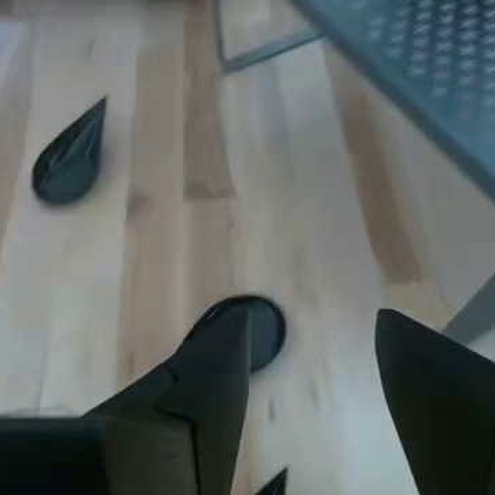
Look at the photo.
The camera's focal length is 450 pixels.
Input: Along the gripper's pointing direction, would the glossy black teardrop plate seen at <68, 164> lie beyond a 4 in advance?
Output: Yes.
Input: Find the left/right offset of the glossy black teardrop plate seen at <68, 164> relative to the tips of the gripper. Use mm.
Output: Approximately 167 mm to the left.
